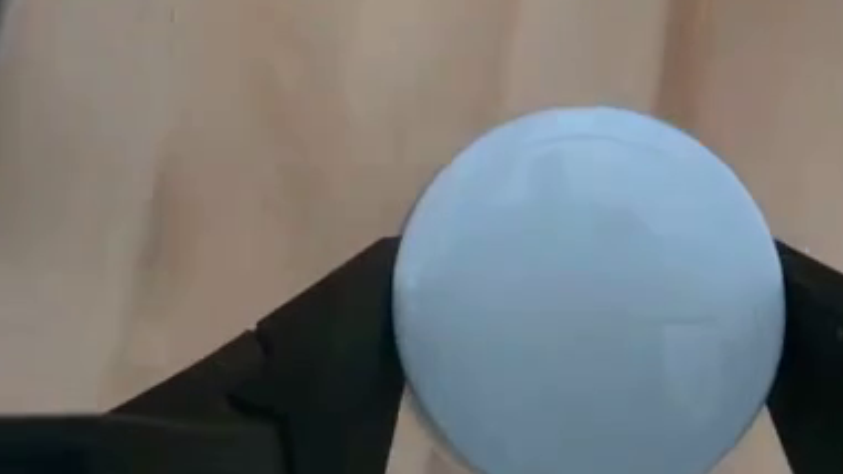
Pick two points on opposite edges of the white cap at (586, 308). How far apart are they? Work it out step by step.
Physical size ≈ 4.8 cm
Endpoints: (394, 308), (784, 308)
Size in pixels = 784 - 394 = 390 px
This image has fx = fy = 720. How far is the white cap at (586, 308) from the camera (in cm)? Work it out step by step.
Distance = focal length × physical size / size in pixels = 720 × 4.8 / 390 = 8.9 cm
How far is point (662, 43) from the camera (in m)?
0.218
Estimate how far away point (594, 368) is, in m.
0.083
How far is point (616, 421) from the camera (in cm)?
8.2
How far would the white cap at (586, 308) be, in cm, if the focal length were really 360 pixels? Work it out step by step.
Distance = focal length × physical size / size in pixels = 360 × 4.8 / 390 = 4.4 cm
